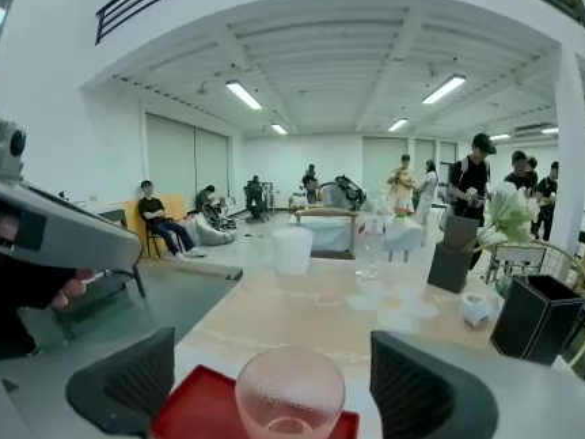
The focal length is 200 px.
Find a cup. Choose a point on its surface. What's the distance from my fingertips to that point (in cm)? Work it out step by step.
Where the fingertips would meet: pixel (257, 324), depth ≈ 10.7 cm
Cup: pixel (291, 243), depth ≈ 50.0 cm
Forward = object depth - fingertip depth = 50.0 - 10.7 = 39.3 cm
Right of the fingertips ≈ 5.9 cm
Down from the fingertips ≈ -1.4 cm
Distance = √(forward² + right² + down²) = √(39.3² + 5.9² + (-1.4)²) = 39.8 cm
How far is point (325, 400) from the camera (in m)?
0.114
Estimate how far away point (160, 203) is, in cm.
306.1
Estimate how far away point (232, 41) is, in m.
1.761
